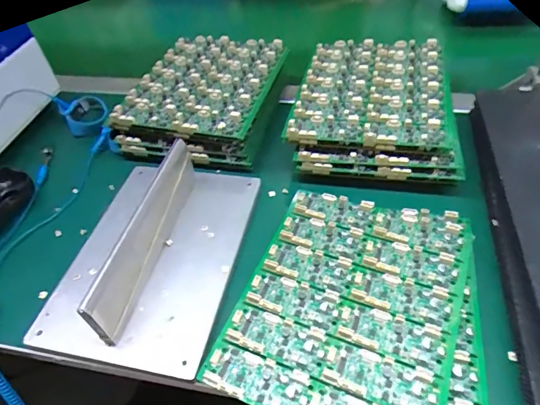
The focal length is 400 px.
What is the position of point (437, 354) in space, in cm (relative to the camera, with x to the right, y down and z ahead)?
(11.2, 10.1, 26.8)

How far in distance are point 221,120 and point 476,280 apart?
0.879 feet

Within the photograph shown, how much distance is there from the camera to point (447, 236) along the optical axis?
32.8cm

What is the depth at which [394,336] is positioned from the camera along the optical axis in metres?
0.281

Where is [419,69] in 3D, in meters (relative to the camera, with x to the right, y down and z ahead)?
(0.158, -0.141, 0.427)

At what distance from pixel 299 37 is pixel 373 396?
3.194 feet

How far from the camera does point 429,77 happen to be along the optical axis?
1.346 feet

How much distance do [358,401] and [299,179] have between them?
0.691ft

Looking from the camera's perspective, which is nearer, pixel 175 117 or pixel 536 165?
pixel 536 165

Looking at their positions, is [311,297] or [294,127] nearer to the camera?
[311,297]

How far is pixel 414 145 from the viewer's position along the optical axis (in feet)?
1.169

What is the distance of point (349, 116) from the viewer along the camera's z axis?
0.382 m

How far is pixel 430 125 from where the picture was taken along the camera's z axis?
36.1cm

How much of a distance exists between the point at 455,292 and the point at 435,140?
134 millimetres

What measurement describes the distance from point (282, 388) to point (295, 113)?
0.249m

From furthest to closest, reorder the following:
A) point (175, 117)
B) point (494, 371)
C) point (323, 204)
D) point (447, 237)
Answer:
point (175, 117) → point (323, 204) → point (447, 237) → point (494, 371)

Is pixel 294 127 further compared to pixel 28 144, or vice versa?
pixel 28 144

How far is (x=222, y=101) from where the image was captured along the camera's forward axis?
1.378 feet

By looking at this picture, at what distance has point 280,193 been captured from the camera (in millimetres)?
406

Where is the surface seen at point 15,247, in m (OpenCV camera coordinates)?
(-0.240, 0.042, 0.381)

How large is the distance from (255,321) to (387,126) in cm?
21.2

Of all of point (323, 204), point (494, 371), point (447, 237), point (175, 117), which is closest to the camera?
point (494, 371)

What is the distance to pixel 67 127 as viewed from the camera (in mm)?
490
